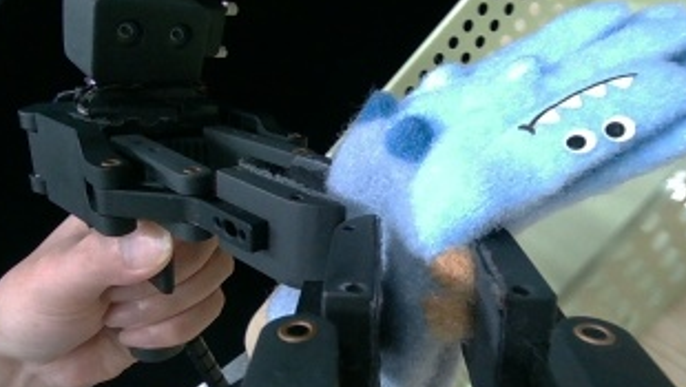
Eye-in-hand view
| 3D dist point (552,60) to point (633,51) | 1.8 cm. |
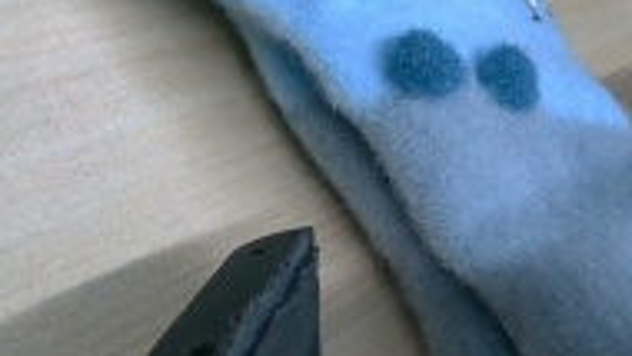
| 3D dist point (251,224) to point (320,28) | 3.3 cm. |
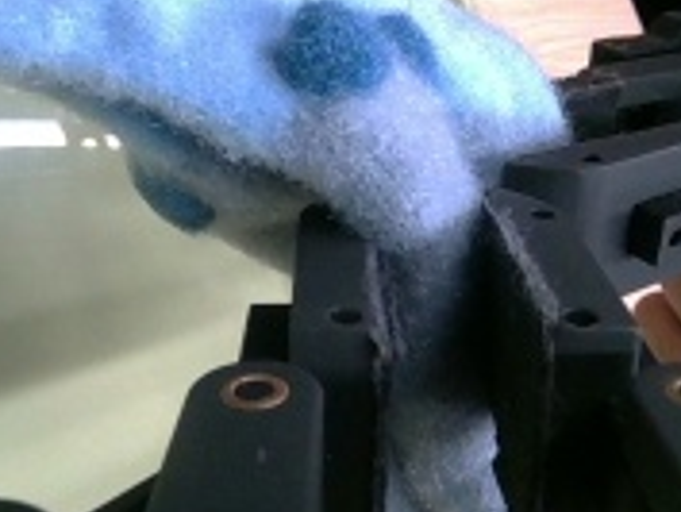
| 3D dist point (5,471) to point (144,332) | 4.7 cm. |
